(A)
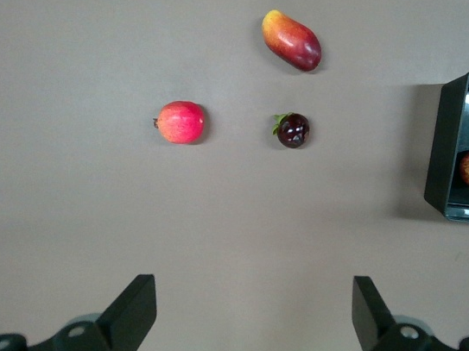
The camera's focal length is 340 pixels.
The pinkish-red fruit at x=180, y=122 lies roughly 447 millimetres from the fingertips.
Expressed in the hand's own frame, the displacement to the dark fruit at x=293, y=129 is 41 millimetres right, 89 millimetres up and 419 millimetres forward.
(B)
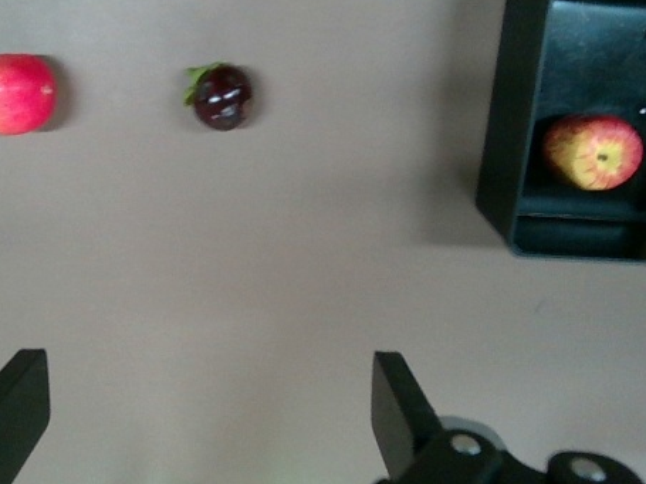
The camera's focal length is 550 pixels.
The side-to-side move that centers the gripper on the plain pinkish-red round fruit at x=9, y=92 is 199 millimetres left.
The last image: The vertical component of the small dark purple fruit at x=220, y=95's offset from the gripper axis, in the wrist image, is 101 millimetres up.
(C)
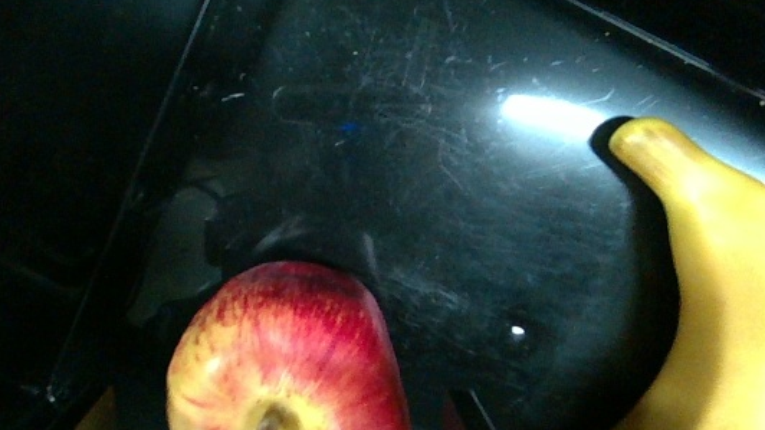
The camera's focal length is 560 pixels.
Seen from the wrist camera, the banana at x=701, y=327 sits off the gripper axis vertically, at 27 millimetres up.
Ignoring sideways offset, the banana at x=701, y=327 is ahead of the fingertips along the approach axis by 13 millimetres.
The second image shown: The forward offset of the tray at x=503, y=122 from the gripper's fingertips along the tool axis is 351 millimetres.
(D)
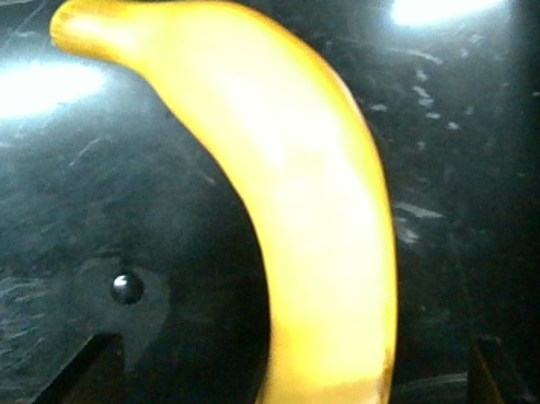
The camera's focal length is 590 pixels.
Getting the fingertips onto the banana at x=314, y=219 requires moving 6 millimetres right, 47 millimetres up and 17 millimetres back.
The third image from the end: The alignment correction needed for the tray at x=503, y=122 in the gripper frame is 249 millimetres right and 77 millimetres up.
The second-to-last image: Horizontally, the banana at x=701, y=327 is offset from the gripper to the right.
